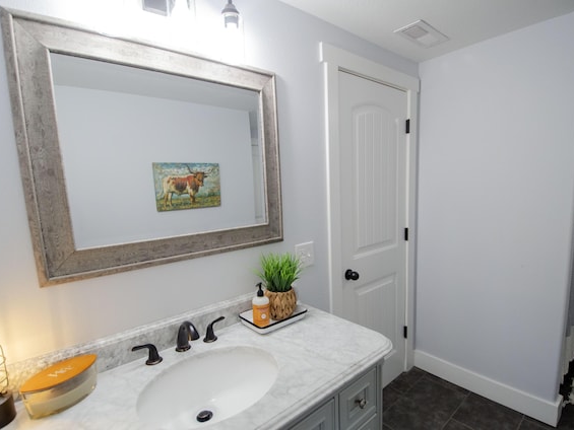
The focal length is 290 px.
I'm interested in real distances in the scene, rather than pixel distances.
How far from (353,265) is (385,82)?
1.14 meters

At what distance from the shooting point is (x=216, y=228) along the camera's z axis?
1.15 metres

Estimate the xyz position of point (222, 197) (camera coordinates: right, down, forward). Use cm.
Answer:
(-26, -7, 117)

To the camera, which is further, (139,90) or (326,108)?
(326,108)

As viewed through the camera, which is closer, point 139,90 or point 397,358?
point 139,90

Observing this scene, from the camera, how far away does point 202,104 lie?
43.4 inches

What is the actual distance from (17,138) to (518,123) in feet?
7.43

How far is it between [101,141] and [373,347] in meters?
1.12

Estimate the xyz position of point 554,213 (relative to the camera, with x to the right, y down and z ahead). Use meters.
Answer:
(1.46, -0.01, 1.59)

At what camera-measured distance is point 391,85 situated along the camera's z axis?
184cm

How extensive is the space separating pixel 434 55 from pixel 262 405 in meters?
2.19

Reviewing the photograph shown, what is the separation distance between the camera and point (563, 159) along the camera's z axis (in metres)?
1.54

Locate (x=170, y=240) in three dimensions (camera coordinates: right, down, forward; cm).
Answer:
(-42, 9, 103)

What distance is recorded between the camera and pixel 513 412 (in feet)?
5.88

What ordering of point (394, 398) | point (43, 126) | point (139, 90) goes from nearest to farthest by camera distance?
1. point (43, 126)
2. point (139, 90)
3. point (394, 398)

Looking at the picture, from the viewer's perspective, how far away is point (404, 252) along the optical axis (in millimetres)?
2089

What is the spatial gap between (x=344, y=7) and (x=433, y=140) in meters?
1.11

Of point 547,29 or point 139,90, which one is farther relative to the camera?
point 547,29

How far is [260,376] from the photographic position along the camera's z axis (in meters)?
0.97

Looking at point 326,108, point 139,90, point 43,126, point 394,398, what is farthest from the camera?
point 394,398

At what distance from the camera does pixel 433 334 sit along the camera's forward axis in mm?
2165

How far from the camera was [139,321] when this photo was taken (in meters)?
1.00

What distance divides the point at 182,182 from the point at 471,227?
1816 mm
